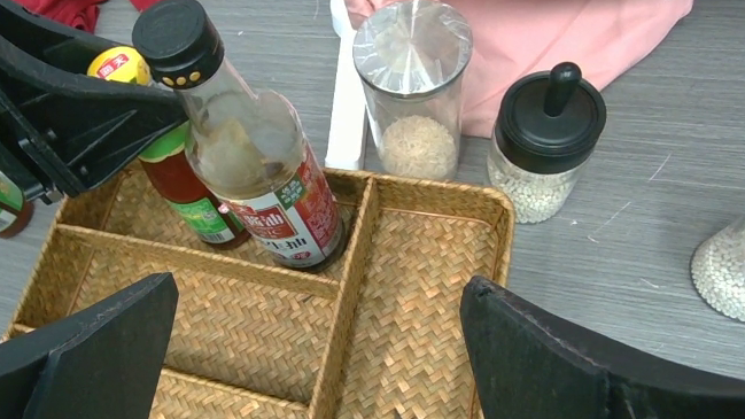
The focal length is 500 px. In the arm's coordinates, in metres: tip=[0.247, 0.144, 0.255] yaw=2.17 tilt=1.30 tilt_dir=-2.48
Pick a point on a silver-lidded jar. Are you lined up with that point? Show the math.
Silver-lidded jar: at (412, 41)
Where the gripper would land if lowered straight down: (387, 380)
Error right in the image ≈ 0.038 m
Error up in the image ≈ 0.167 m
Image right, in the arm's axes = (cos(yaw), sin(yaw)) = (cos(2.17), sin(2.17)) = (-0.564, 0.826)
Image up, in the arm's axes = (-sin(yaw), cos(yaw)) = (-0.826, -0.564)
Move = error right × image right + error up × image up = 0.038 × (-0.564, 0.826) + 0.167 × (-0.826, -0.564) = (-0.159, -0.063) m
Target = tip + move = (0.247, 0.144) + (-0.159, -0.063) = (0.088, 0.081) m
Distance to move = √((-0.159)² + (-0.063)²) = 0.171 m
Lined up (within 0.02 m)? 0.171 ≥ 0.02, so no
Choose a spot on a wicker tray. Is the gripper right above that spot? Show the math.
Wicker tray: at (317, 402)
Where the gripper would land if lowered straight down: (387, 380)
Error right in the image ≈ -0.040 m
Error up in the image ≈ -0.019 m
Image right, in the arm's axes = (cos(yaw), sin(yaw)) = (cos(2.17), sin(2.17)) = (-0.564, 0.826)
Image up, in the arm's axes = (-sin(yaw), cos(yaw)) = (-0.826, -0.564)
Move = error right × image right + error up × image up = -0.040 × (-0.564, 0.826) + (-0.019) × (-0.826, -0.564) = (0.038, -0.022) m
Target = tip + move = (0.247, 0.144) + (0.038, -0.022) = (0.285, 0.122) m
Distance to move = √(0.038² + (-0.022)²) = 0.044 m
Lined up (within 0.02 m)? 0.044 ≥ 0.02, so no
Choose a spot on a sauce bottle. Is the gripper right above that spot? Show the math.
Sauce bottle: at (249, 153)
Where the gripper would land if lowered straight down: (387, 380)
Error right in the image ≈ -0.047 m
Error up in the image ≈ 0.088 m
Image right, in the arm's axes = (cos(yaw), sin(yaw)) = (cos(2.17), sin(2.17)) = (-0.564, 0.826)
Image up, in the arm's axes = (-sin(yaw), cos(yaw)) = (-0.826, -0.564)
Move = error right × image right + error up × image up = -0.047 × (-0.564, 0.826) + 0.088 × (-0.826, -0.564) = (-0.046, -0.088) m
Target = tip + move = (0.247, 0.144) + (-0.046, -0.088) = (0.201, 0.056) m
Distance to move = √((-0.046)² + (-0.088)²) = 0.099 m
Lined up (within 0.02 m)? 0.099 ≥ 0.02, so no
